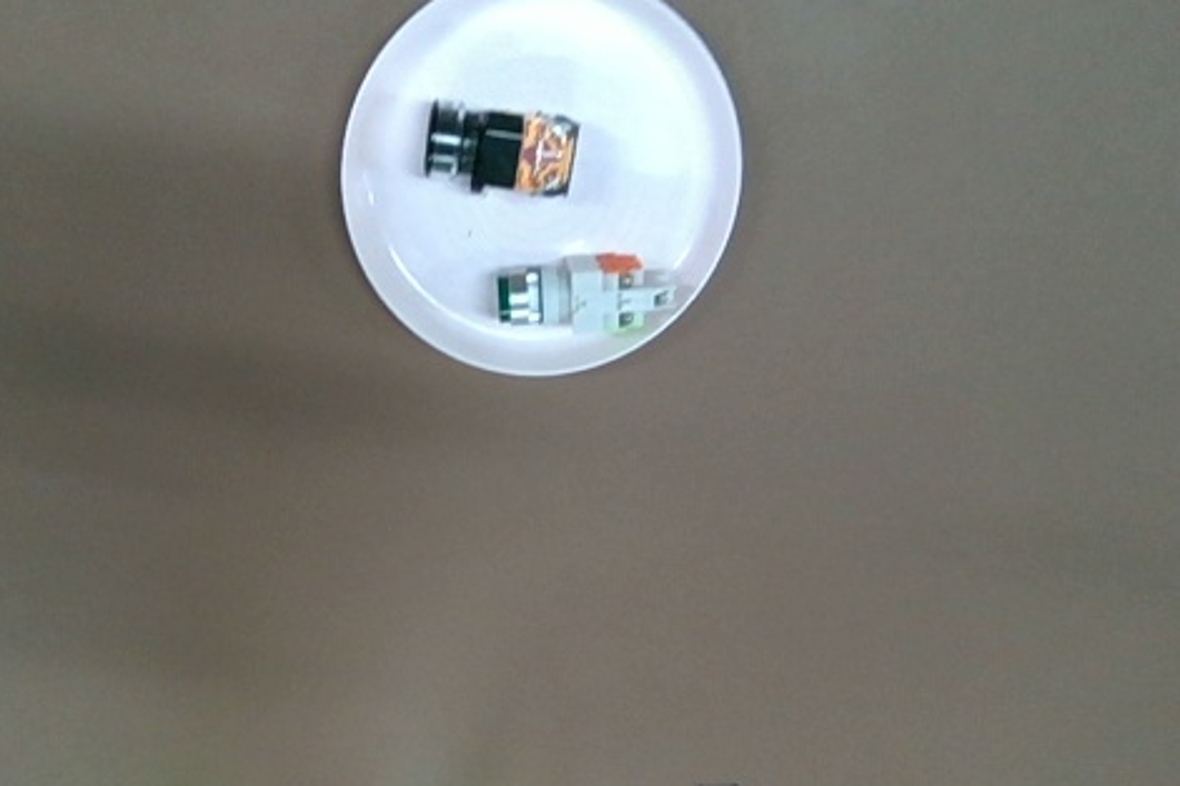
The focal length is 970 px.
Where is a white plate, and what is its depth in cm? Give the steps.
Location: (579, 43)
Endpoints: (341, 170), (740, 170)
Size in the image = 740 - 341 = 399 px
Actual size: about 18.4 cm
Distance = focal length * actual size / size in the image = 970 * 18.4 / 399 = 44.7 cm
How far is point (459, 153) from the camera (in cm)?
43.7
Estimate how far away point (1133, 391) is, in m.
0.502
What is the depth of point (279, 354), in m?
0.496
